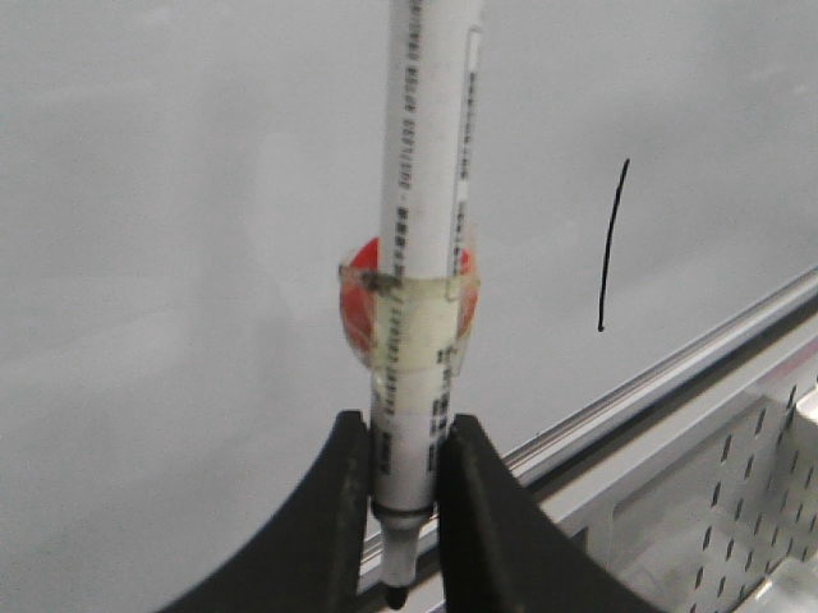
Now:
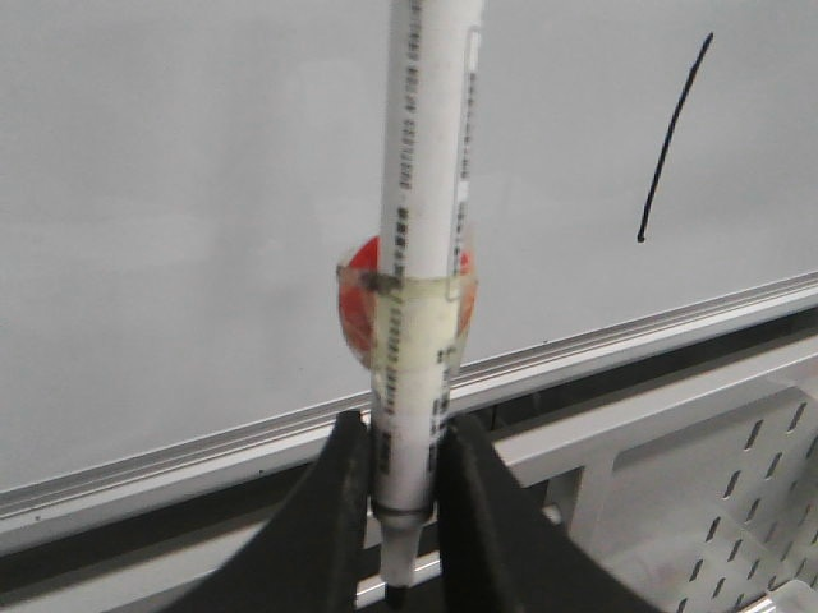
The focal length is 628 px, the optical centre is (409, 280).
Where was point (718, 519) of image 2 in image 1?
[710, 527]
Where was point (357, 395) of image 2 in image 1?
hidden
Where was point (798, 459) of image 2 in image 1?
[769, 455]
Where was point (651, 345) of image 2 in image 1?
[626, 410]
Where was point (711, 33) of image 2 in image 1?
[627, 159]
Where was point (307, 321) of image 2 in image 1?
hidden
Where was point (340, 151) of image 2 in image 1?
[344, 338]
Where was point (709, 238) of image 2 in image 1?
[658, 309]
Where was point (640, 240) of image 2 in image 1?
[601, 330]
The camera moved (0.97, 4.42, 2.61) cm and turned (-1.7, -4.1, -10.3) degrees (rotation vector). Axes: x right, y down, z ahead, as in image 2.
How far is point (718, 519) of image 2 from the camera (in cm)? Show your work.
In image 1: (710, 527)
Lens distortion: small
With the camera's turn undone = (710, 527) rotated by (1.7, 4.1, 10.3) degrees = (713, 569)
Disparity in y = 569 − 519 = 50 px
Pixels from centre = 569 − 280 = 289 px
Depth = (focal length × move down − pixels from centre × move ahead) / disparity = (628 × 4.42 − 289 × 2.61) / 50 = (2775.76 − 754.29) / 50 = 2021.47 / 50 = 40.4 cm
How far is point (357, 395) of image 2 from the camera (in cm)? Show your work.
In image 1: hidden, so can't triangulate
Depth ≈ 20.9 cm
